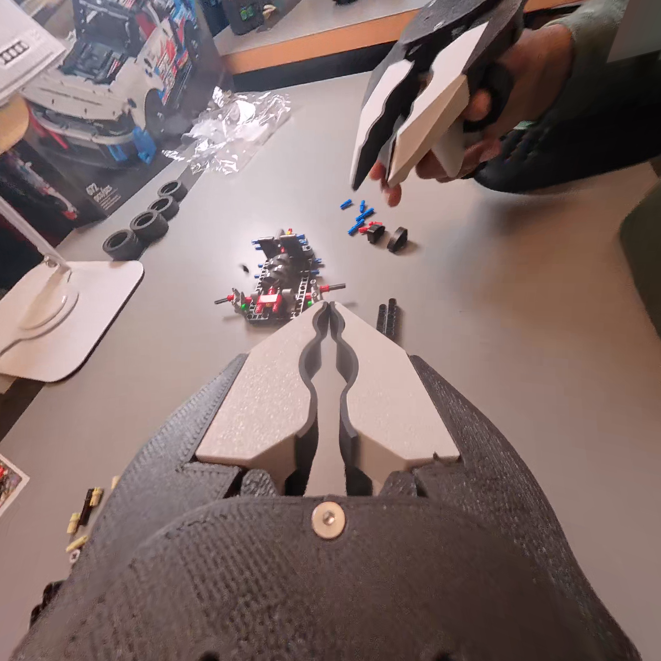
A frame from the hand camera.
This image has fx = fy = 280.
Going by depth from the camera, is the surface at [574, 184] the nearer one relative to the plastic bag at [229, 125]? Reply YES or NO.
YES
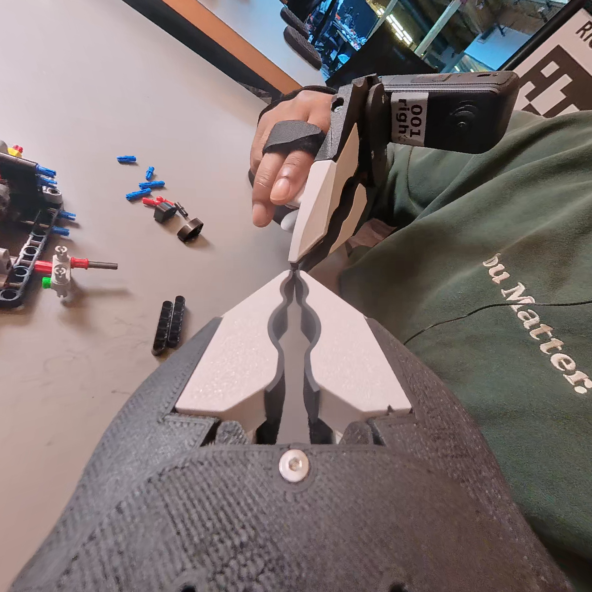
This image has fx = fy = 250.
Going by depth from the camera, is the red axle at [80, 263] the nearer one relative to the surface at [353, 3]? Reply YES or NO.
YES
